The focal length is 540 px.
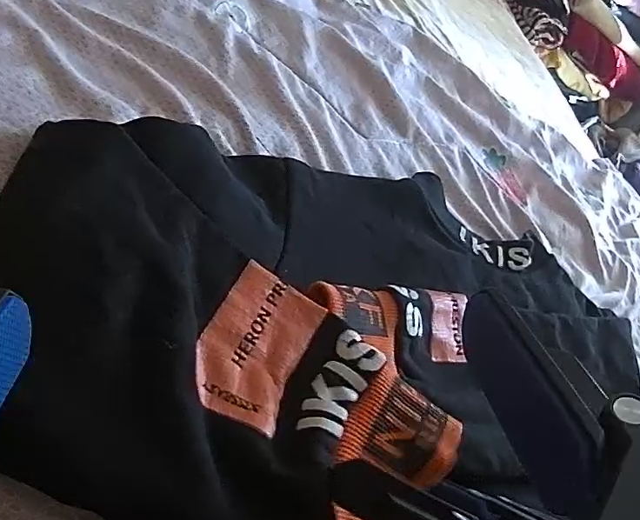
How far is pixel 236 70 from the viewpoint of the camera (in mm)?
335

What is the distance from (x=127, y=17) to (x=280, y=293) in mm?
213

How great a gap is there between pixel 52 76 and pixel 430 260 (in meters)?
0.25

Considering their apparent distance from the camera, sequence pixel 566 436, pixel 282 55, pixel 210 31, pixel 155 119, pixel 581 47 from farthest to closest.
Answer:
pixel 581 47, pixel 282 55, pixel 210 31, pixel 155 119, pixel 566 436

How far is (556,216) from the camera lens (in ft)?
1.72

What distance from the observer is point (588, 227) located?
535mm

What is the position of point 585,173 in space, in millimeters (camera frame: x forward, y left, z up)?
(713, -393, 107)

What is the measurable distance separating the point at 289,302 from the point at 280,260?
0.03 metres

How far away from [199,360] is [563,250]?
423 mm

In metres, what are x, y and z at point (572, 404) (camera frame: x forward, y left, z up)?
(0.080, -0.042, -0.025)

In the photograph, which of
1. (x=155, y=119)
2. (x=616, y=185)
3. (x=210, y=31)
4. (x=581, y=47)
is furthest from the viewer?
(x=581, y=47)

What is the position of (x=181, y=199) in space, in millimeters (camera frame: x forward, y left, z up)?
(223, 59, 25)

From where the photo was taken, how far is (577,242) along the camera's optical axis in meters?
0.52

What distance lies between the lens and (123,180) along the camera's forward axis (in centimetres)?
21.2

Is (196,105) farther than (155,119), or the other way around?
(196,105)

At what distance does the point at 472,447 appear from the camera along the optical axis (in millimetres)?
246

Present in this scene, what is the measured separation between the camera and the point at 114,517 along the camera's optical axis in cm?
15.0

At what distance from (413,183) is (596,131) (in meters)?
1.60

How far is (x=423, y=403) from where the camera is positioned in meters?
0.23

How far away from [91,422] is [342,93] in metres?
0.31

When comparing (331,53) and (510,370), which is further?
(331,53)

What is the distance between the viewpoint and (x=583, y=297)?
17.83 inches

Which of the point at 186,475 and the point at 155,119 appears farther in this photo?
the point at 155,119
